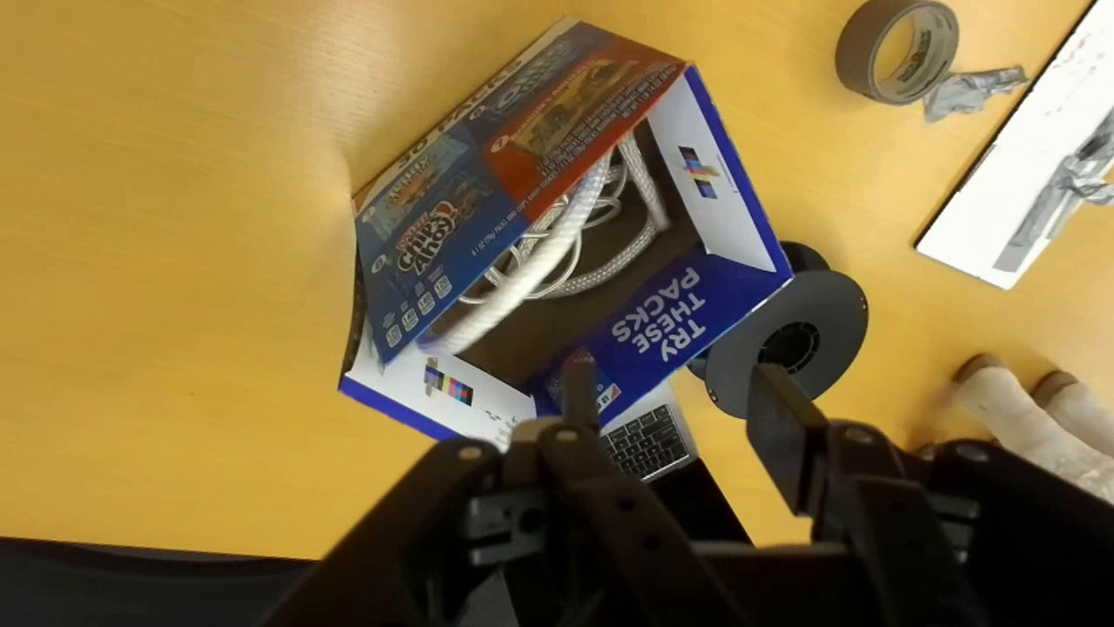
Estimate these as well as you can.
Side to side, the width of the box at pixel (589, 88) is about 26.0 centimeters.
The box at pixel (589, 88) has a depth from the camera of 37.9 centimeters.
